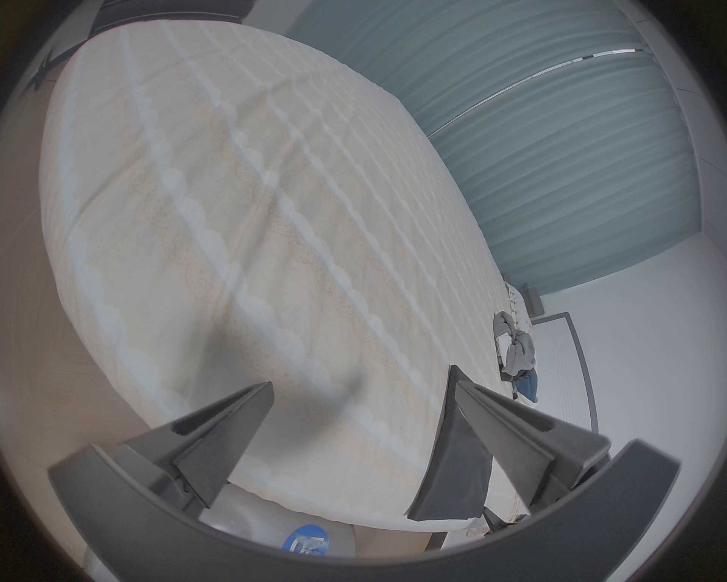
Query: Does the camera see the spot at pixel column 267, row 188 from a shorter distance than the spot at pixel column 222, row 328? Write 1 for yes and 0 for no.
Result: 0
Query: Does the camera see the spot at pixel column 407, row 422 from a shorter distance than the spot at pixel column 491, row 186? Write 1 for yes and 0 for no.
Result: 1
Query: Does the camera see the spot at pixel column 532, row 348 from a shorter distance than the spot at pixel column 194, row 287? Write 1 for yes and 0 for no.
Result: 0
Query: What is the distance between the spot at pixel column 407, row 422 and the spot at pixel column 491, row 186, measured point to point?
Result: 63.5 inches
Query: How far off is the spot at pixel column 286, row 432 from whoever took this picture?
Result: 4.1 inches
